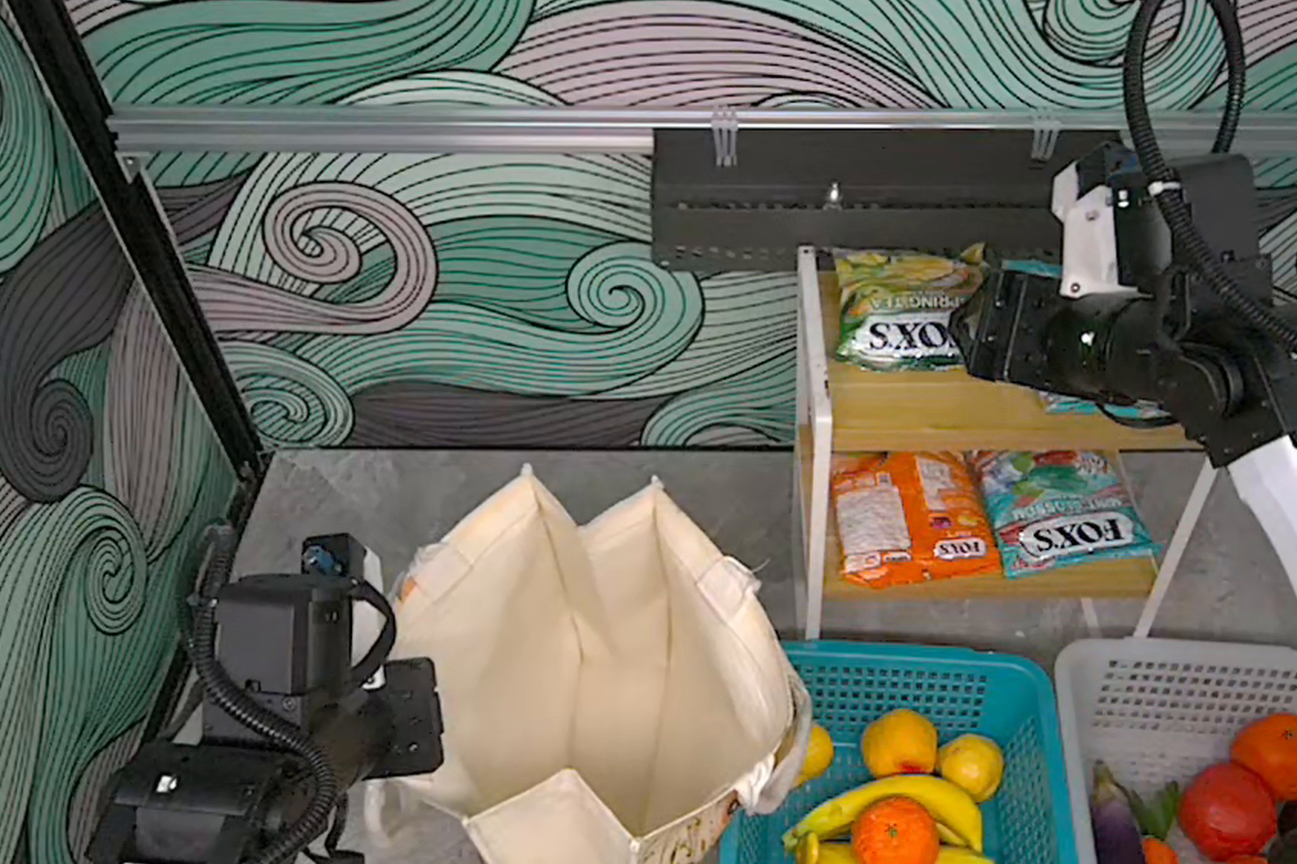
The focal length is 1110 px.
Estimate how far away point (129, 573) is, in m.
1.05
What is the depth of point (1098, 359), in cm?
62.6
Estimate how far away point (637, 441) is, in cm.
127.0
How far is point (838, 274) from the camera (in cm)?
86.3
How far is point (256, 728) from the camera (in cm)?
53.8
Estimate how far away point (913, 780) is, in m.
0.92
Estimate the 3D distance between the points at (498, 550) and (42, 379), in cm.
43.1
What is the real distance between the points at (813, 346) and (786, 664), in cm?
25.1
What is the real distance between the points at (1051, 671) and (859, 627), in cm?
22.0
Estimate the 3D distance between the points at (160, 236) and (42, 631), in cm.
38.6
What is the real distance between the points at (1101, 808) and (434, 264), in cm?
79.4
